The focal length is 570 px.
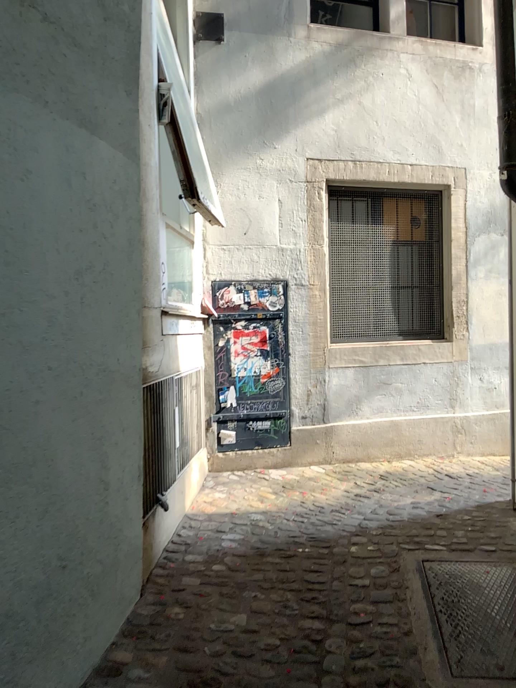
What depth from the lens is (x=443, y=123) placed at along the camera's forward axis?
4.70 meters

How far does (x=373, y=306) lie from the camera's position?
464cm

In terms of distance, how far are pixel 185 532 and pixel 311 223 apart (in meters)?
2.43

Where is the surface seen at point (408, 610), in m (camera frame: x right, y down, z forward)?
(0.61, 1.10, 2.35)

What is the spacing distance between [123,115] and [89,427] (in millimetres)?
1273

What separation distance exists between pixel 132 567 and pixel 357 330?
273cm

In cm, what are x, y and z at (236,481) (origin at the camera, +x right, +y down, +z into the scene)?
(-15, 95, 394)

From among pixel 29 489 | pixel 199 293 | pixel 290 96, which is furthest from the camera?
pixel 290 96

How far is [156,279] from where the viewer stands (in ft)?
9.55

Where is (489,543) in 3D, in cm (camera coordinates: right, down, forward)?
(118, 103, 294)

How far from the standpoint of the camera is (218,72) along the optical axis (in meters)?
4.16

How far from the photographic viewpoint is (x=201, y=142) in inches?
162

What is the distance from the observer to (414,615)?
2.31m

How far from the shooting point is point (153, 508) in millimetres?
2684

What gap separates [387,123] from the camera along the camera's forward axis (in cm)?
454

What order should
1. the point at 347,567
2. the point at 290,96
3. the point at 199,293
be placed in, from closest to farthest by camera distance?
1. the point at 347,567
2. the point at 199,293
3. the point at 290,96

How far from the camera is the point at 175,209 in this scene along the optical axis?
3467mm

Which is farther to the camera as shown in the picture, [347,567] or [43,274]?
[347,567]

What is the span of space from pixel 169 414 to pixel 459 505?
1847 mm

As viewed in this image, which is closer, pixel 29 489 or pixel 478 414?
pixel 29 489

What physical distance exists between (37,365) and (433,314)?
3.70 metres

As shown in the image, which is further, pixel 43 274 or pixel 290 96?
pixel 290 96

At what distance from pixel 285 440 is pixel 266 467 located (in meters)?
0.28
